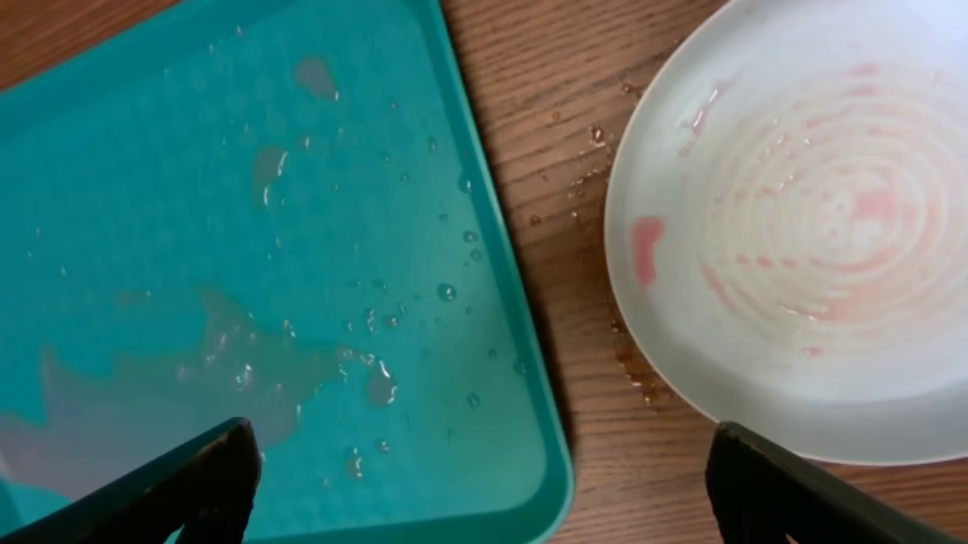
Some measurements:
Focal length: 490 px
How far would the fingers have to move in a straight line to touch the turquoise tray at <260, 269>? A rough figure will do.
206 mm
Do you need to move left to be aligned with the white plate at <788, 204>?
No
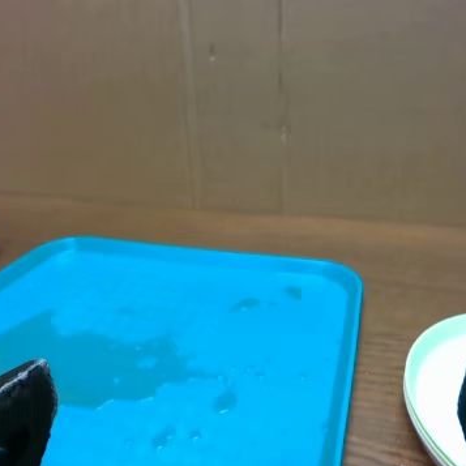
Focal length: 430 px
How far would the fingers have to move in a straight line to touch the turquoise tray at <195, 340>? A rough figure will do.
309 mm
